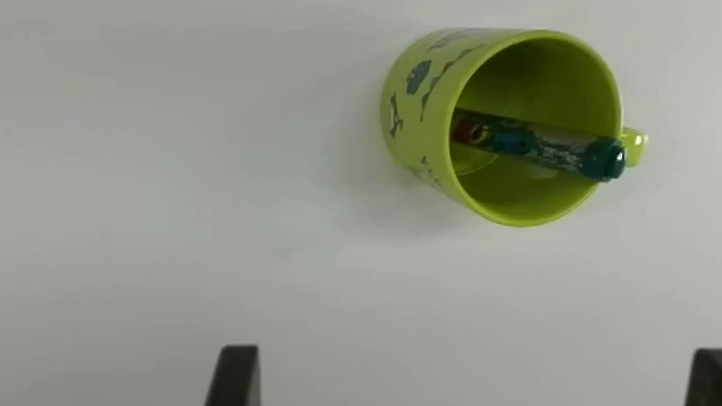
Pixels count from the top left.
How far does the camera sit from pixel (460,125)? No need to be exact. Reply in plain English.
Answer: Estimated at 39 centimetres.
camera to pixel (646,332) longer than camera to pixel (397,134)? Answer yes or no.
Answer: yes
For the log: distance between pixel (460,125) and pixel (397,134)? No need to be exact. Reply in plain English.
Answer: Best guess: 3 centimetres.
Taking 29 centimetres as the threshold, is pixel (657,70) beyond it from the camera? Answer yes or no.
Answer: yes
Find the depth of pixel (611,244). No need to be exact. Reply in plain English.
Answer: I'd estimate 49 centimetres.
Find the distance between pixel (668,193) and the camera. No need to be exact. Reply in plain English.
Answer: It's about 50 centimetres away.
Depth of pixel (345,154) from the viewer? No need to be exact. Reply in plain English.
Answer: Close to 43 centimetres.
I want to know how far pixel (657,70) is from pixel (345,154). No need to be exact. Reply in plain English.
Answer: ~19 centimetres
